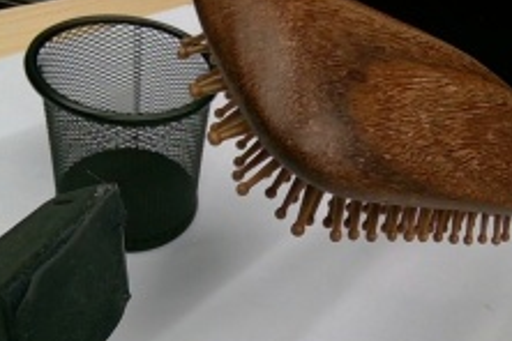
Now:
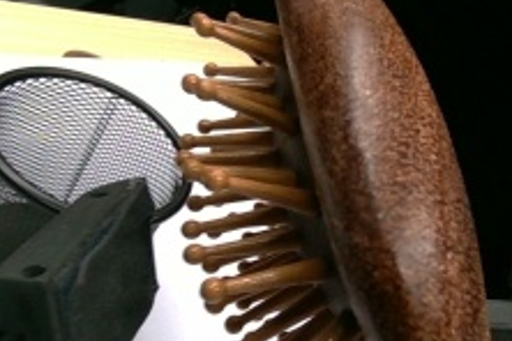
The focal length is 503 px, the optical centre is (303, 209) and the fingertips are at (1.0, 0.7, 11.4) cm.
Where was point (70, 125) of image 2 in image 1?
[112, 57]
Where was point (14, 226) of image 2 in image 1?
[99, 142]
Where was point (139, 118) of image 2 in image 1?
[165, 39]
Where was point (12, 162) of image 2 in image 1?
[74, 97]
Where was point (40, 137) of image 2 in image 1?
[90, 72]
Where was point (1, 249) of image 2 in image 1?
[92, 166]
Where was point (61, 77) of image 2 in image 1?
[87, 24]
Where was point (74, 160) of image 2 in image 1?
[128, 82]
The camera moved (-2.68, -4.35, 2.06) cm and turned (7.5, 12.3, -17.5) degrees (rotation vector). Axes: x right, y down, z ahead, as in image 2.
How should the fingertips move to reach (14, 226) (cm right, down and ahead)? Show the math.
Same point in image 1: (99, 142)
Lens distortion: small
Without the rotation = (99, 142) rotated by (-7.5, -12.3, 17.5) degrees = (-10, 122)
Disparity in y = 122 - 226 = -104 px
Pixels from centre = 122 - 209 = -87 px
Depth = (focal length × move down - pixels from centre × move ahead) / disparity = (503 × (-4.35) - (-87) × 2.06) / (-104) = (-2188.05 - (-179.22)) / (-104) = -2008.83 / (-104) = 19.3 cm
Right of the camera = (x - centre x) × depth / focal length = (14 - 303) × 19.3 / 503 = -11.1 cm
Down from the camera = (y - centre y) × depth / focal length = (226 - 209) × 19.3 / 503 = 0.7 cm
From the fingertips = (right, down, depth) - fingertips = (-11.1, 0.7, 19.3) - (1.0, 0.7, 11.4) = (-12.1, 0.0, 7.9) cm
Would closing now pinch that exact spot? no
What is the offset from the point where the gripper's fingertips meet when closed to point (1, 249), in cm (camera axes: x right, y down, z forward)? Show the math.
Same point in image 1: (92, 166)
Lens distortion: small
Without the rotation = (92, 166) rotated by (-7.5, -12.3, 17.5) degrees = (-29, 144)
Disparity in y = 144 - 249 = -105 px
Pixels from centre = 144 - 209 = -65 px
Depth = (focal length × move down - pixels from centre × move ahead) / disparity = (503 × (-4.35) - (-65) × 2.06) / (-105) = (-2188.05 - (-133.9)) / (-105) = -2054.15 / (-105) = 19.6 cm
Right of the camera = (x - centre x) × depth / focal length = (1 - 303) × 19.6 / 503 = -11.8 cm
Down from the camera = (y - centre y) × depth / focal length = (249 - 209) × 19.6 / 503 = 1.6 cm
From the fingertips = (right, down, depth) - fingertips = (-11.8, 1.6, 19.6) - (1.0, 0.7, 11.4) = (-12.8, 0.9, 8.2) cm
Would closing now pinch that exact spot? no
